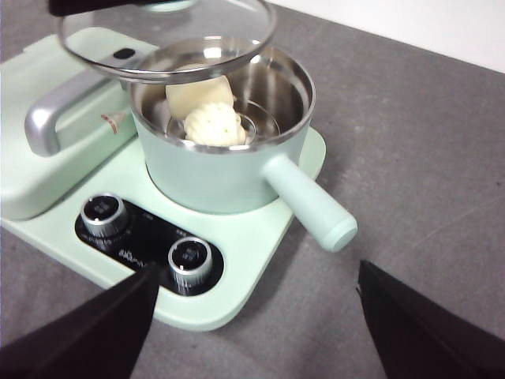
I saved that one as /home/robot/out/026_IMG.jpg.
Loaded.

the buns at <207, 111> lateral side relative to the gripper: Left
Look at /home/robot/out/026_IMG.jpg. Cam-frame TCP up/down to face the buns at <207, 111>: Up
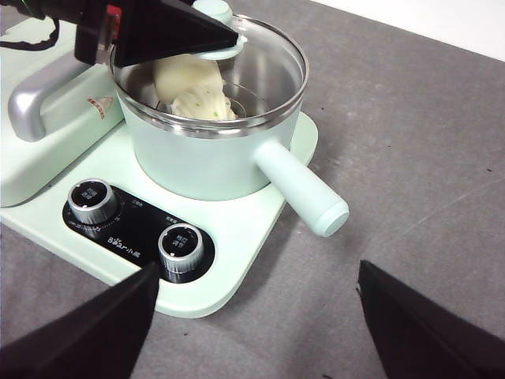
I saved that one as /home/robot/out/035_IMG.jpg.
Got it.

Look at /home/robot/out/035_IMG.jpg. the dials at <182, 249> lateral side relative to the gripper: Left
